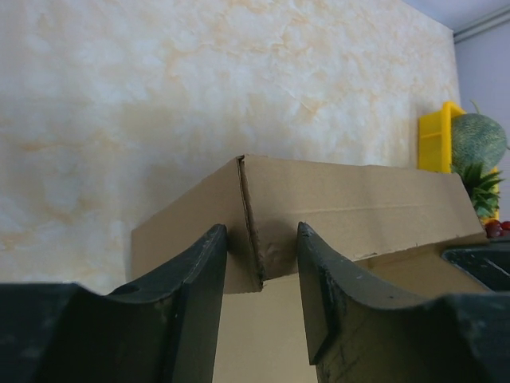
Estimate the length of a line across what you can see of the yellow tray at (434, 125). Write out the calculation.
Real span ≈ 6.5 cm
Edges: (418, 130), (451, 138)
Span in the image = √((451 − 418)² + (138 − 130)²) = 34 px
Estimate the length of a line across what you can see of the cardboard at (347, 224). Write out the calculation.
Real span ≈ 30.4 cm
Edges: (143, 223), (481, 226)
Span in the image = √((481 − 143)² + (226 − 223)²) = 338 px
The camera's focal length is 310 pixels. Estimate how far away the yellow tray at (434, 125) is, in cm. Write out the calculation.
Distance = focal length × real span / span in the image = 310 × 6.5 / 34 = 59.3 cm
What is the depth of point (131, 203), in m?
0.283
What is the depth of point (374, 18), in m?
0.550
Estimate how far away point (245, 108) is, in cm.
36.6
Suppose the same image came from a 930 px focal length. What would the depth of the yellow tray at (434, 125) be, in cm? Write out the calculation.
Distance = focal length × real span / span in the image = 930 × 6.5 / 34 = 177.8 cm
